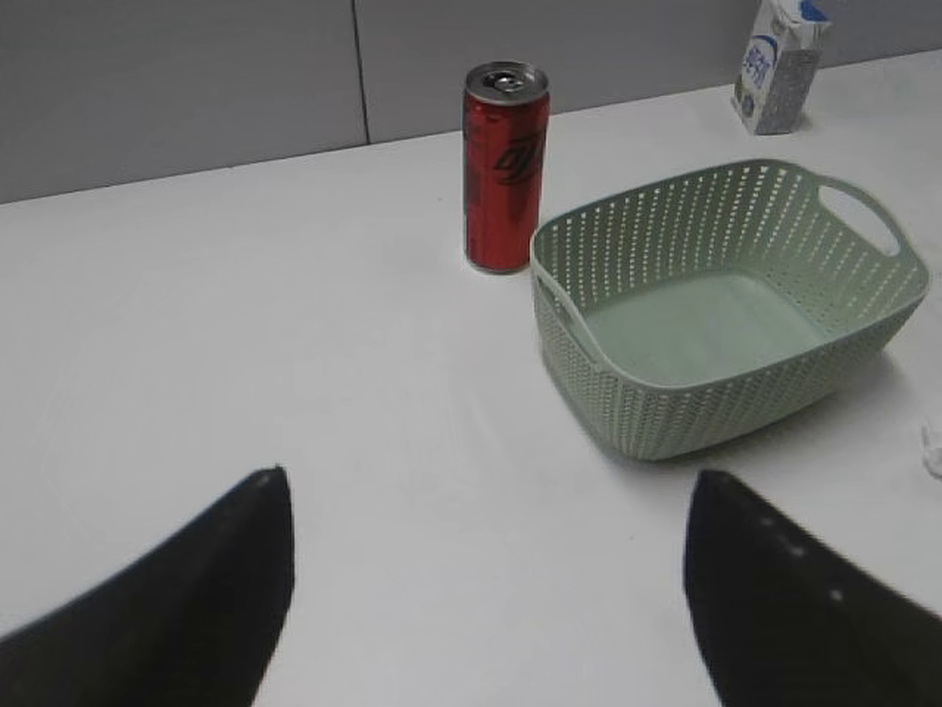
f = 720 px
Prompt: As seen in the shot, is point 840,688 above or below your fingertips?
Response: below

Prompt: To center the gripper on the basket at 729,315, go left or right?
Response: right

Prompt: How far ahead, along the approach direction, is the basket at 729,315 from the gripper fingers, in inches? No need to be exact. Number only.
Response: 15

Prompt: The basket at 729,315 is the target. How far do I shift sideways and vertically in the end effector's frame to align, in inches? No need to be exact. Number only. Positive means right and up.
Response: 7, -4

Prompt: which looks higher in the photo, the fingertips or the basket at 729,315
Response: the basket at 729,315

